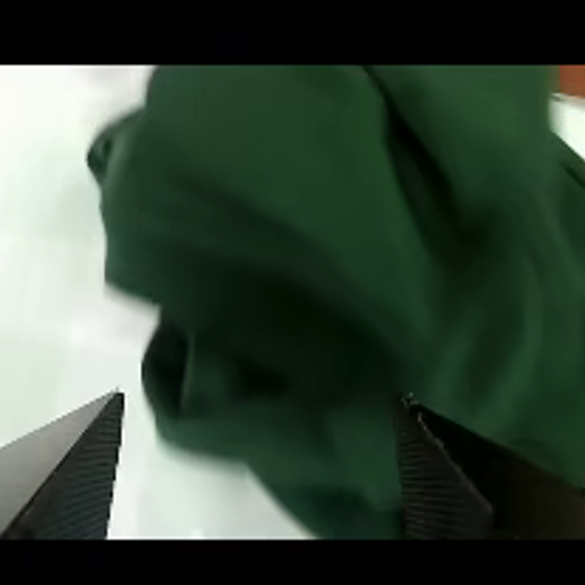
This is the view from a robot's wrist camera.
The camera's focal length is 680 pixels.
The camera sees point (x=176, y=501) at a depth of 25.6 centimetres.
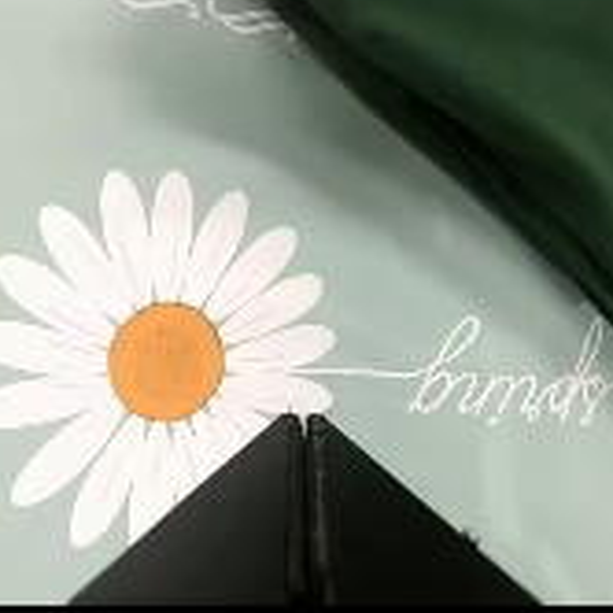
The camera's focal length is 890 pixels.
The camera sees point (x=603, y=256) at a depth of 33.7 centimetres.
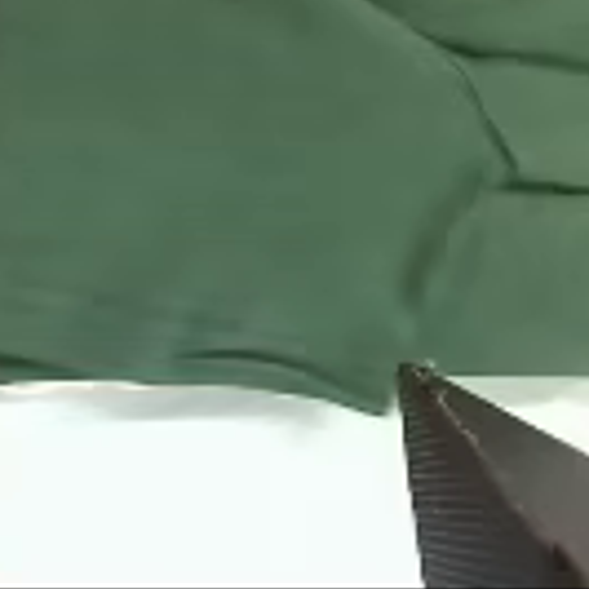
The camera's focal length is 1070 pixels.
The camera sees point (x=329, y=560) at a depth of 36.8 centimetres.
